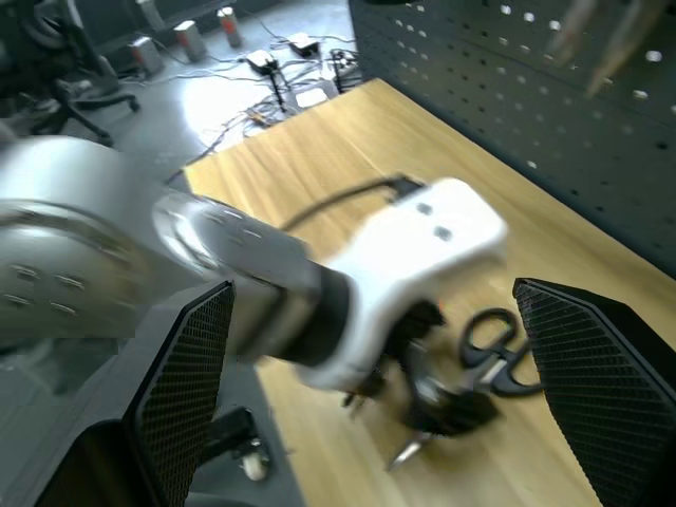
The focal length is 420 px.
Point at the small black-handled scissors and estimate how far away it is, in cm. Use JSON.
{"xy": [491, 364], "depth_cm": 27.9}
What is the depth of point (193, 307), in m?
0.08
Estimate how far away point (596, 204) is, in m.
0.32
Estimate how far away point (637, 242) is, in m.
0.30
